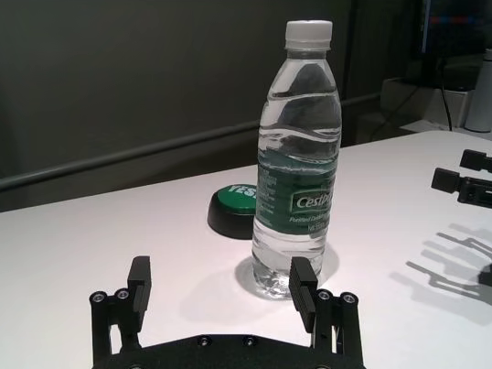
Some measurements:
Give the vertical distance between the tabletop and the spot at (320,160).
Approx. 13.0 centimeters.
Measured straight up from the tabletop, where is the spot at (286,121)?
Approx. 16.0 centimeters.
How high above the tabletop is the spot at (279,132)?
Approx. 15.0 centimeters.
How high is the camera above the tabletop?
Approx. 23.7 centimeters.
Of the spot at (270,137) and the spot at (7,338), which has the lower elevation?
The spot at (7,338).
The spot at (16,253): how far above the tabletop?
Approx. 0.0 centimeters.
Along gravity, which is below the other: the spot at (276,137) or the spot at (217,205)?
The spot at (217,205).
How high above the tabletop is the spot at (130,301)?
Approx. 13.1 centimeters.
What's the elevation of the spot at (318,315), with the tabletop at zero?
Approx. 13.1 centimeters.
